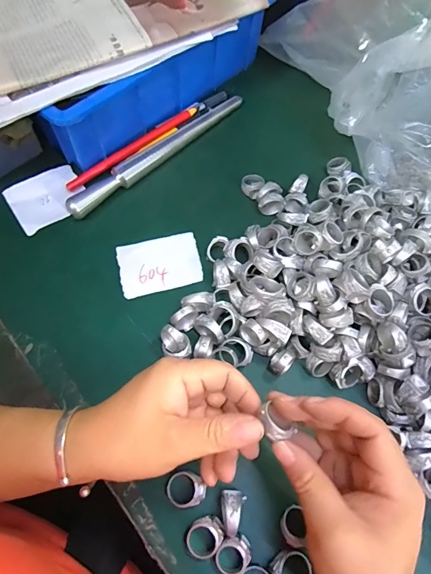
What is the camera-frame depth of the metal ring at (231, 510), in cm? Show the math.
Edges: (238, 490), (226, 535)
True size across the line of sight ≈ 3.4 cm
Apparent size = √((238 - 226)² + (535 - 490)²) = 47 px
Focal length ≈ 370 px
Distance from the camera = focal length × true size / apparent size = 370 × 3.4 / 47 = 26.8 cm
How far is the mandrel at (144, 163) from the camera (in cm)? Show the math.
Edges: (70, 214), (238, 95)
True size across the line of sight ≈ 22.3 cm
Apparent size = √((238 - 70)² + (214 - 95)²) = 206 px
Distance from the camera = focal length × true size / apparent size = 370 × 22.3 / 206 = 40.1 cm
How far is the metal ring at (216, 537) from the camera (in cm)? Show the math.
Edges: (205, 516), (205, 560)
True size across the line of sight ≈ 3.2 cm
Apparent size = 560 - 516 = 44 px
Distance from the camera = focal length × true size / apparent size = 370 × 3.2 / 44 = 26.9 cm
